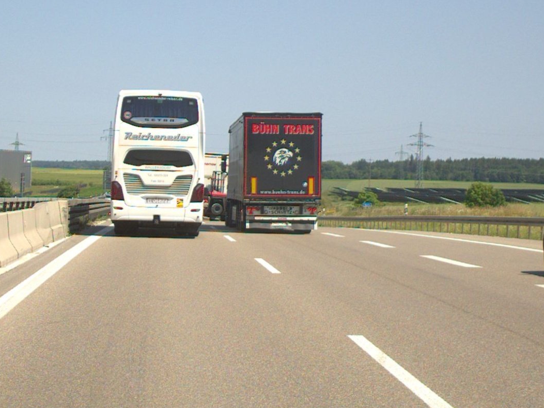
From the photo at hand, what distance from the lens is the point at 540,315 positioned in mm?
19946

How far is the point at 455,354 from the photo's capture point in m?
15.5

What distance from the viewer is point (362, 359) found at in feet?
49.2

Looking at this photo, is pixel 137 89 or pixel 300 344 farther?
pixel 137 89

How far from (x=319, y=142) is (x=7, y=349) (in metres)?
41.9

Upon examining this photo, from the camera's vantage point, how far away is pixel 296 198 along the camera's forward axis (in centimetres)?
5687

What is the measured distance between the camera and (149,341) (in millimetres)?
16324

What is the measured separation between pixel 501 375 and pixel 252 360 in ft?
6.97

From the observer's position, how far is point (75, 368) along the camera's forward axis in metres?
13.9

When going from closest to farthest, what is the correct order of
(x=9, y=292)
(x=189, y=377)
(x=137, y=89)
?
(x=189, y=377), (x=9, y=292), (x=137, y=89)

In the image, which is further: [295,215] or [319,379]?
[295,215]

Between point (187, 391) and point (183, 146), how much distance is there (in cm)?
3420

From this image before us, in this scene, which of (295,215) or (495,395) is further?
(295,215)

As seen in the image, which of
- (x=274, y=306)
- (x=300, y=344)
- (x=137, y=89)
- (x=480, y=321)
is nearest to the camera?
(x=300, y=344)

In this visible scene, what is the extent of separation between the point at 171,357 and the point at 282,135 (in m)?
42.0

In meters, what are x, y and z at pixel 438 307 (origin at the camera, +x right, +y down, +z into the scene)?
(1.96, 1.21, 20.95)

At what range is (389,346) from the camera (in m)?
16.2

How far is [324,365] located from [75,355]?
2163 mm

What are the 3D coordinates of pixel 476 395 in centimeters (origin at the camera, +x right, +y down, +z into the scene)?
(145, 135, 1263)

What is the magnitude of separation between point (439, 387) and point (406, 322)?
19.9ft

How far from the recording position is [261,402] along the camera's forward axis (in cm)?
1208

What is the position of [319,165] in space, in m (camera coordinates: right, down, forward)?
(1.51, -1.24, 56.86)

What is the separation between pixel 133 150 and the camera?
46.6m
